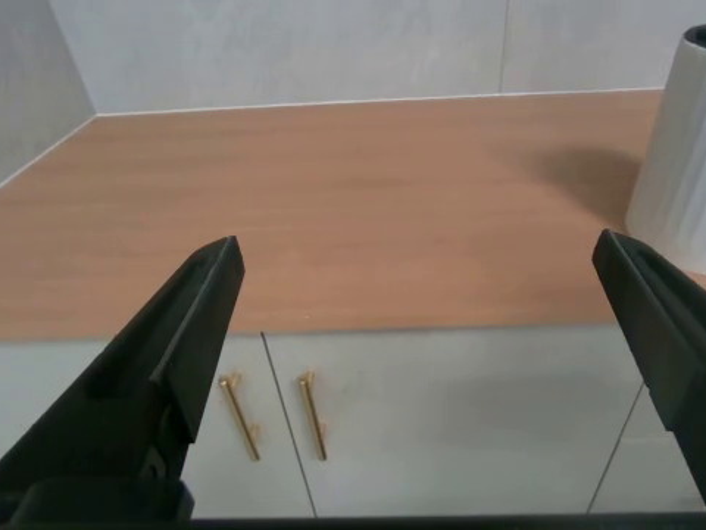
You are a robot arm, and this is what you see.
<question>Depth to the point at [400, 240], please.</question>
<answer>approx. 20.4 in</answer>
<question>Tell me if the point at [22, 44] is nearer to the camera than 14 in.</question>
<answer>no</answer>
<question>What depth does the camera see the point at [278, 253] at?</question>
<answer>approx. 20.4 in</answer>
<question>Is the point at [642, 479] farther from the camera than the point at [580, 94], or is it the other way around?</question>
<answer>the point at [580, 94]</answer>
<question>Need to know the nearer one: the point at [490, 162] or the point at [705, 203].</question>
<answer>the point at [705, 203]</answer>
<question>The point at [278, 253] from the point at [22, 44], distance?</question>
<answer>approx. 23.0 in</answer>
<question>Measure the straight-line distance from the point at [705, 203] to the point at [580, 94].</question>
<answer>approx. 21.2 in</answer>
